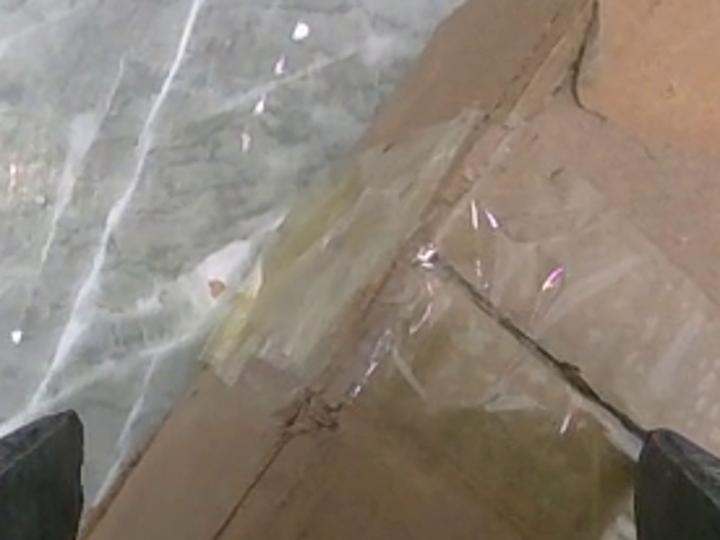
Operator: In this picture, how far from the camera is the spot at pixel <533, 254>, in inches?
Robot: I'd say 5.7 inches.
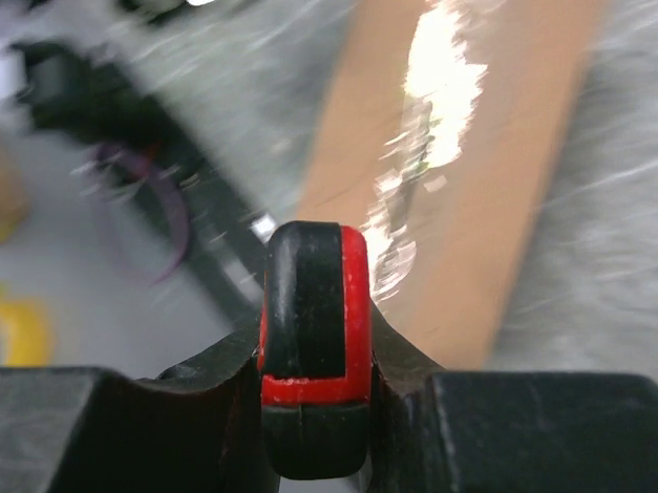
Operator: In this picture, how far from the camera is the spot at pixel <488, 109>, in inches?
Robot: I'd say 10.3 inches.
